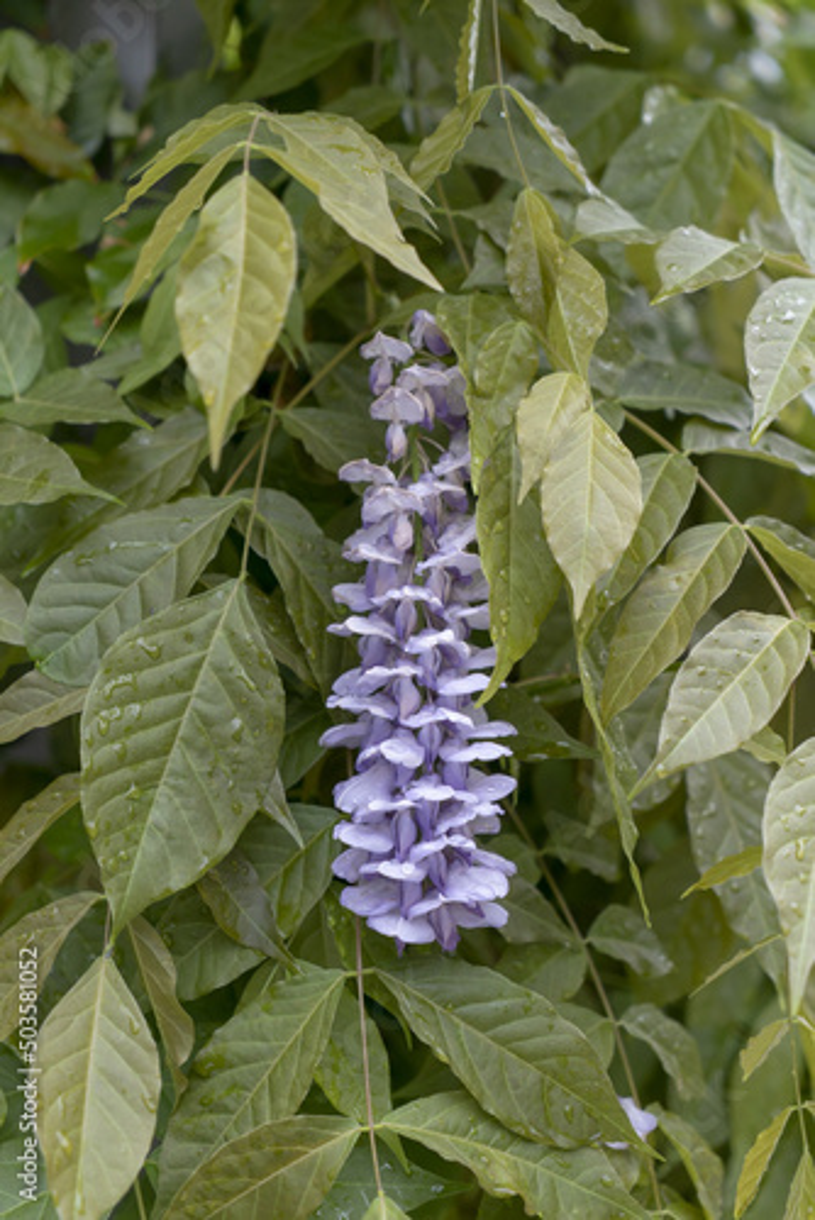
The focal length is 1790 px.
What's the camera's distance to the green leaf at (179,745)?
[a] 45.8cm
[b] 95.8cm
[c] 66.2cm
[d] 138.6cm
a
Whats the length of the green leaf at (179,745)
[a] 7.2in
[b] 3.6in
b
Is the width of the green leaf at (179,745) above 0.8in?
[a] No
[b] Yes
b
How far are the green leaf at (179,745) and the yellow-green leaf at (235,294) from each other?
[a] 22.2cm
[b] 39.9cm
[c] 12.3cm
c
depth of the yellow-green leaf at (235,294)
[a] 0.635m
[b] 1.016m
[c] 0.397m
c
